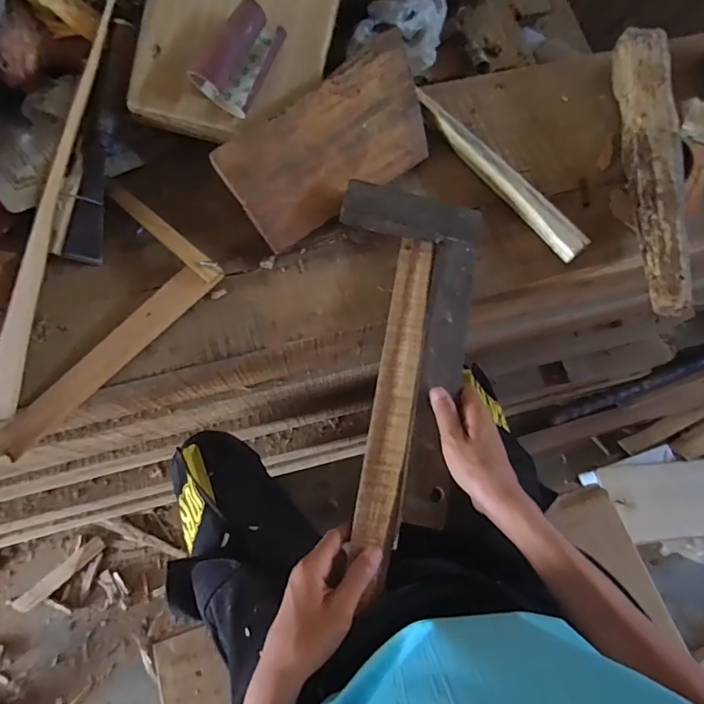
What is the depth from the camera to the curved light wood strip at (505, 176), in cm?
52.6
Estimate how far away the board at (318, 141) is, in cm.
51.6
